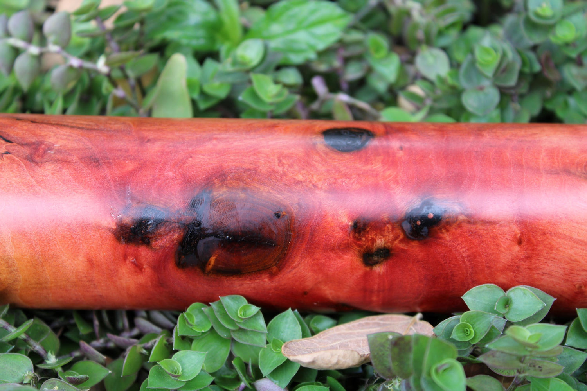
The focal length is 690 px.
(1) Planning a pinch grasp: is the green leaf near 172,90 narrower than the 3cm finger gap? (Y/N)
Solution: Y
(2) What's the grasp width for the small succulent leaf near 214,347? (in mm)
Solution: about 11mm
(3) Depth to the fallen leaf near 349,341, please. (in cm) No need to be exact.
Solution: about 21cm
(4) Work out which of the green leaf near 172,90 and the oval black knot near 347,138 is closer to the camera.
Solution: the oval black knot
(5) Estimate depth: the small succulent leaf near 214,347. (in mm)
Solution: about 206mm
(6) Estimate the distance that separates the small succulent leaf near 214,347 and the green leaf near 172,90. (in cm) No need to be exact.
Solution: about 10cm
